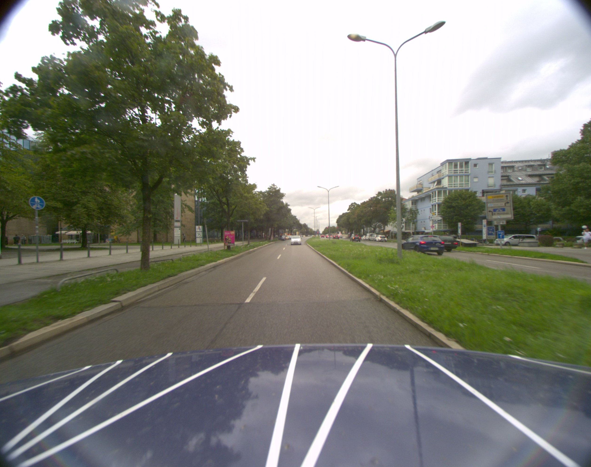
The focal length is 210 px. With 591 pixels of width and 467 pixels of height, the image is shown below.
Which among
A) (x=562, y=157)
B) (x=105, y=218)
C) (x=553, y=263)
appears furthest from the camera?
(x=562, y=157)

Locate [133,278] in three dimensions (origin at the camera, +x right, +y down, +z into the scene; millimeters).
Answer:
(-5336, 1506, 7091)

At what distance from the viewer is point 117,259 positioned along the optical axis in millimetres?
12990

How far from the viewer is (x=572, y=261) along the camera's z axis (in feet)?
36.4

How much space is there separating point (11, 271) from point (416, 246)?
20877 mm

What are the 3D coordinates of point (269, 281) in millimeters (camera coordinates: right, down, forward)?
(-952, 1810, 7986)

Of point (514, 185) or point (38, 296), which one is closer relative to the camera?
point (38, 296)

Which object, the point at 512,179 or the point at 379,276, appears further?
the point at 512,179

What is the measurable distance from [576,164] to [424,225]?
2685 centimetres

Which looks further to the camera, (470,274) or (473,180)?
(473,180)

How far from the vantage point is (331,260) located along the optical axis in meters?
12.5

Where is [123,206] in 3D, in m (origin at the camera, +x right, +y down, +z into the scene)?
(-18.67, -2.89, 23.50)

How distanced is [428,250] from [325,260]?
22.5 feet

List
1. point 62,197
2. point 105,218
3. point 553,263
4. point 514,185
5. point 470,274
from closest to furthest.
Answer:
point 470,274, point 553,263, point 62,197, point 105,218, point 514,185

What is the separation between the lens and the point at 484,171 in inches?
1676

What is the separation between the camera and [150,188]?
29.1 ft

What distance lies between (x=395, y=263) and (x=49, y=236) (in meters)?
56.3

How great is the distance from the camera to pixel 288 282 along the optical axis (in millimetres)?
7544

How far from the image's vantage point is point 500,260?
13.4 m

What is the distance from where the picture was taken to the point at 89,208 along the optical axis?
20726 millimetres

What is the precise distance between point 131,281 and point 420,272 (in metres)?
9.83

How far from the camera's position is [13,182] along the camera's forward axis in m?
15.0

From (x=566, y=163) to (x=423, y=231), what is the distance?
79.2ft
